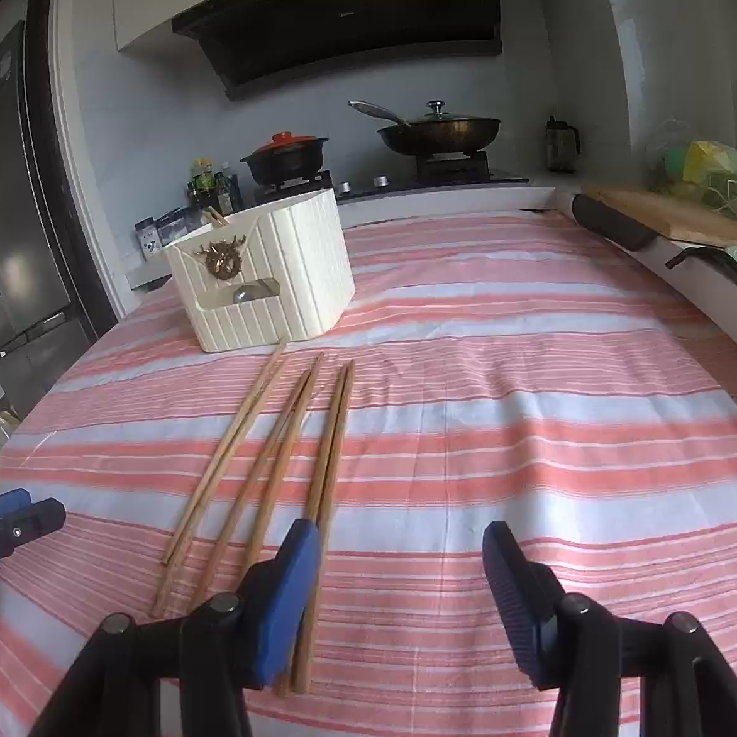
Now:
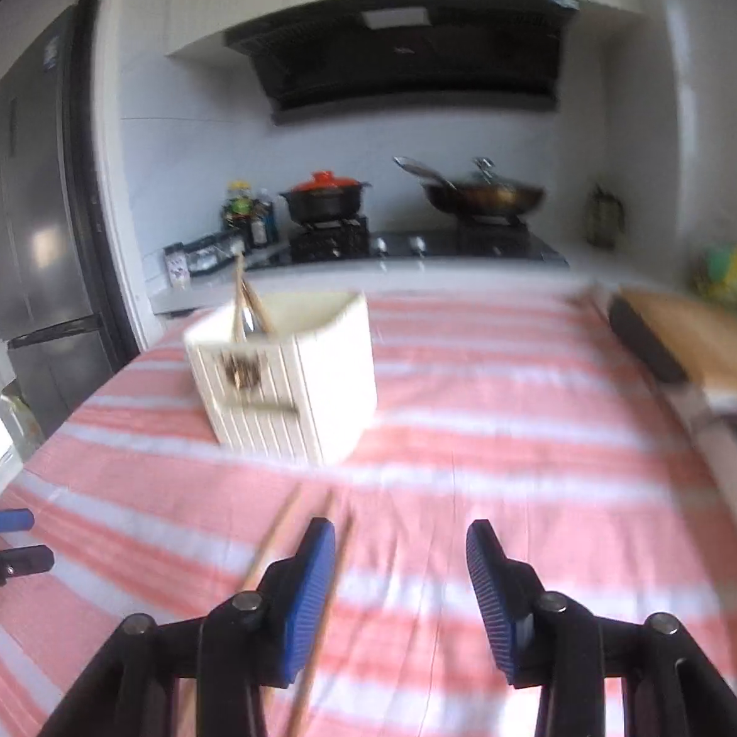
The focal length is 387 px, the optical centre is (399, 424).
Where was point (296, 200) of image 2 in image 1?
[258, 162]
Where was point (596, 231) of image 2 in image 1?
[554, 158]
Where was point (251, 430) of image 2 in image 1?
[235, 323]
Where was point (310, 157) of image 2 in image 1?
[267, 126]
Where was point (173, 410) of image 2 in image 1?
[157, 342]
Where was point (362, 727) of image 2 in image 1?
[373, 557]
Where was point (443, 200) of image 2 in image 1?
[400, 142]
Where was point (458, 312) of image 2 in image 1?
[427, 228]
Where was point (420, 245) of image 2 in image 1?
[383, 182]
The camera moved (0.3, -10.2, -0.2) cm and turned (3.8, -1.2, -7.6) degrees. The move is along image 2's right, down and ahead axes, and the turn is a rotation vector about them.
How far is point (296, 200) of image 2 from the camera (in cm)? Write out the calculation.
Same point in image 1: (258, 162)
Lens distortion: too large to triangulate
Depth ≈ 86.2 cm
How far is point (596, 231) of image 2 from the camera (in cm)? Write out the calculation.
Same point in image 1: (554, 158)
Lens distortion: too large to triangulate
Depth ≈ 96.1 cm
